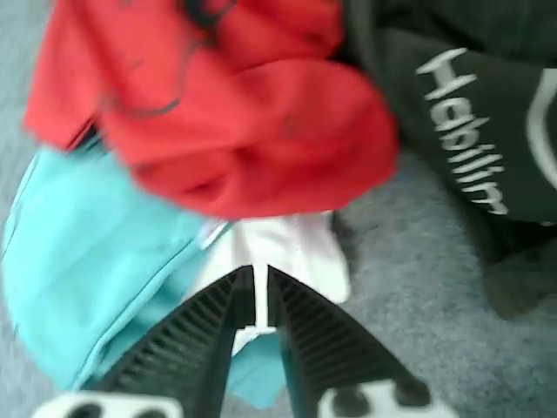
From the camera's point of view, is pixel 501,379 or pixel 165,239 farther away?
Pixel 501,379

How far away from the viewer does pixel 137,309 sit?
~17.9 cm

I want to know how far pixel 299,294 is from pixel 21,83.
~25.2 cm

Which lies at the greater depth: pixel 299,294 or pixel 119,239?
Pixel 119,239

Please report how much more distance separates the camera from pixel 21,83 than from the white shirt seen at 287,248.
~5.5 cm

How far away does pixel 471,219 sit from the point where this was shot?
~22.4 cm

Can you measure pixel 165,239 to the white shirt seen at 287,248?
~6.1 cm

